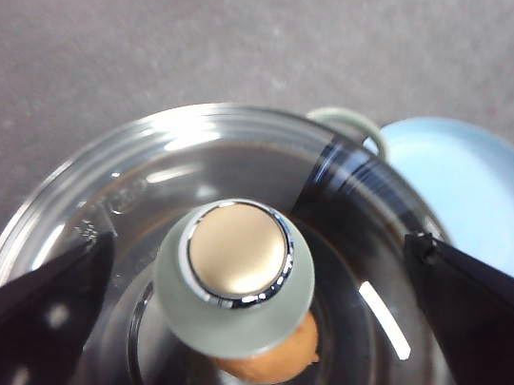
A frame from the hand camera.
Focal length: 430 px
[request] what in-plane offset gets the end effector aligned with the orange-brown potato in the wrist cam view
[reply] 1.0 centimetres right / 12.9 centimetres down
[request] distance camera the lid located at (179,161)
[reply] 28.3 centimetres
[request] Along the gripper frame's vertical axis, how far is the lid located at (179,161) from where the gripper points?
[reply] 3.0 centimetres down
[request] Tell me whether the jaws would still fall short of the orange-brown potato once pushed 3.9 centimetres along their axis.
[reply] yes
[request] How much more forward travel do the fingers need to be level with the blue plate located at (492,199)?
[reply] 26.9 centimetres
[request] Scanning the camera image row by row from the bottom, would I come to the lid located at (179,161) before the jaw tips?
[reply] no
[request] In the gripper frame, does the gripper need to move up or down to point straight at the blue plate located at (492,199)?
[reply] down
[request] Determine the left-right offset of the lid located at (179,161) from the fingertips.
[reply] 5.4 centimetres left
